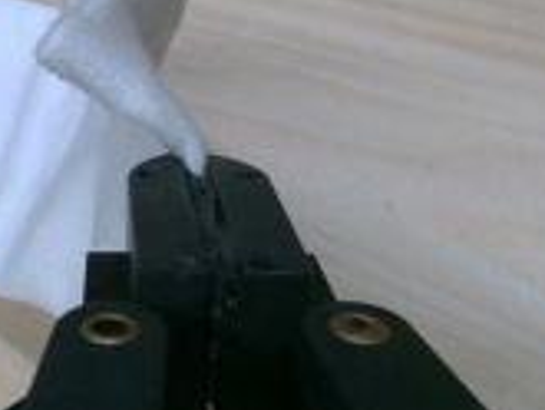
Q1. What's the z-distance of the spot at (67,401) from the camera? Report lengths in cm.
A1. I'd estimate 5.9 cm.

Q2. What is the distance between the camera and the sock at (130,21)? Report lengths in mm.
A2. About 120 mm.

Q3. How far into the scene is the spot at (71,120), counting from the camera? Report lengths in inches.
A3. It's about 7.5 in away.

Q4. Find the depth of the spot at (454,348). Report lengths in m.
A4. Somewhere near 0.171 m.

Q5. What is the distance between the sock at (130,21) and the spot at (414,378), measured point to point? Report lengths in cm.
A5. My estimate is 7.9 cm.

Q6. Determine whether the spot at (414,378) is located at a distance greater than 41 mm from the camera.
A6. yes

